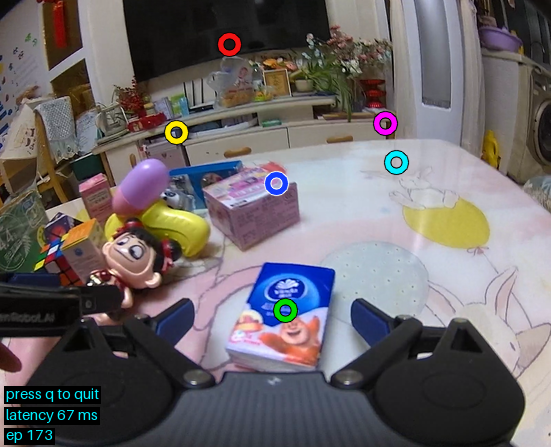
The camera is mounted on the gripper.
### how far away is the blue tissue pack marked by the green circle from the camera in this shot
Roughly 144 mm.

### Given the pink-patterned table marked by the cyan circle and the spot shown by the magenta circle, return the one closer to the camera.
The pink-patterned table marked by the cyan circle.

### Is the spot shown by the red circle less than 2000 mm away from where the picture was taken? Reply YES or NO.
YES.

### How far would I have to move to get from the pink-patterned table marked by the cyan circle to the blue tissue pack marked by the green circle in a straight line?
Roughly 313 mm.

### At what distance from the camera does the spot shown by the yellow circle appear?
Roughly 1220 mm.

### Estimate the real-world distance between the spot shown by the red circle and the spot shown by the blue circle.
Roughly 1392 mm.

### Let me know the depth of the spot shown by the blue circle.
Roughly 236 mm.

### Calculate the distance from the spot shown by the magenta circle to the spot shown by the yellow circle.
Roughly 1103 mm.

